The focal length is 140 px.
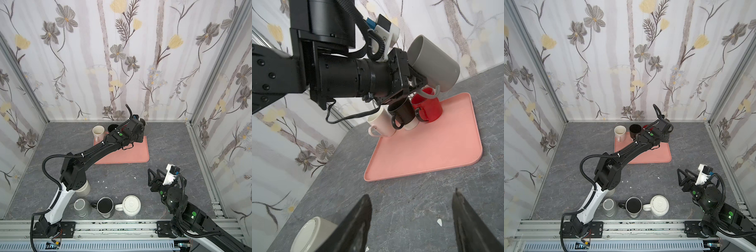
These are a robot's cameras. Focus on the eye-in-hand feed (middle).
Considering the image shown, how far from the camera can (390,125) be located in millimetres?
562

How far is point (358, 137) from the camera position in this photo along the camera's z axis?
81.2cm

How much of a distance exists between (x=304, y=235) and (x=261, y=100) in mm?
332

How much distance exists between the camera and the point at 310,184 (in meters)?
0.834

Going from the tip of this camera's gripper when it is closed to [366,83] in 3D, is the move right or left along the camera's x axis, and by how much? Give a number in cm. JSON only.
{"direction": "left", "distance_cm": 3.6}

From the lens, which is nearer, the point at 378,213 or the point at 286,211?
the point at 378,213

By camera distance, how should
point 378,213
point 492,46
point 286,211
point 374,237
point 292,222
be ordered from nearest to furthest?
point 374,237
point 378,213
point 492,46
point 292,222
point 286,211

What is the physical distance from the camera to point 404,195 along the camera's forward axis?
35.6 cm

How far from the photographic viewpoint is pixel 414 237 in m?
0.276

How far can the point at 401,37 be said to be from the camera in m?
0.563

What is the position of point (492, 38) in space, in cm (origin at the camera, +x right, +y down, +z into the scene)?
(40.4, -29.4, 42.2)

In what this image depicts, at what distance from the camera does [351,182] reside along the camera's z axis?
55.9 centimetres

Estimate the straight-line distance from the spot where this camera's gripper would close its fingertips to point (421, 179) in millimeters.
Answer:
282

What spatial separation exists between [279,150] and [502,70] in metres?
0.979

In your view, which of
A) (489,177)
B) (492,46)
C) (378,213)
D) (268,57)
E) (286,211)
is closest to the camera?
(268,57)

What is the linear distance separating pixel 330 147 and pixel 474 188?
32.93 inches

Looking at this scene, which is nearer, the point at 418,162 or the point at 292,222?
the point at 418,162

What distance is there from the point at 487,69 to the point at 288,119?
957mm

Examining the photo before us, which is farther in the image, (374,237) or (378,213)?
(378,213)

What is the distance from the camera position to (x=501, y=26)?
1.280ft

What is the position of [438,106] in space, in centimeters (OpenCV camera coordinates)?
(20.2, -6.3, 44.1)

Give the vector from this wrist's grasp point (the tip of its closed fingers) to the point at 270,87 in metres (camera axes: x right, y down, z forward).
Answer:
(-0.135, -0.087, 0.094)

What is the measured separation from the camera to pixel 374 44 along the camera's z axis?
250 mm

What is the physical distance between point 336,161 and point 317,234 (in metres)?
0.424

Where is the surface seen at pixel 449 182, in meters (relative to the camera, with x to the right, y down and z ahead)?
(0.157, 0.118, 0.291)

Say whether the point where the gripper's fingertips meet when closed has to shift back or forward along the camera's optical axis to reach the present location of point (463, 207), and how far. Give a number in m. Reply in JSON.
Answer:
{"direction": "back", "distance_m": 0.023}

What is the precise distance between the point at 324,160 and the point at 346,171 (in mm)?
307
